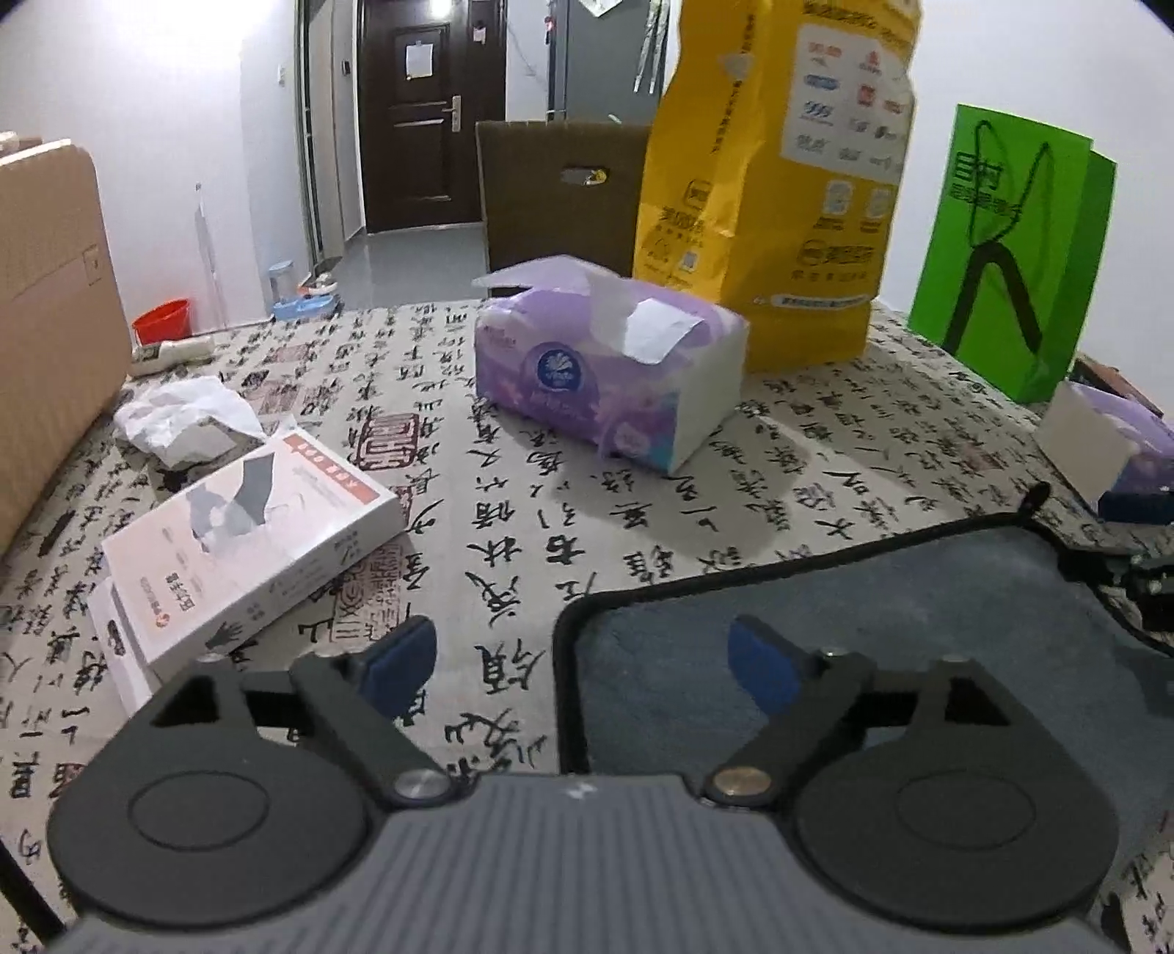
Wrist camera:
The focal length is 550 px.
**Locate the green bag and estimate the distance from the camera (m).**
(1012, 250), 0.349 m

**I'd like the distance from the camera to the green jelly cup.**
Can't see any green jelly cup

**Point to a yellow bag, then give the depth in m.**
(778, 184), 0.270 m

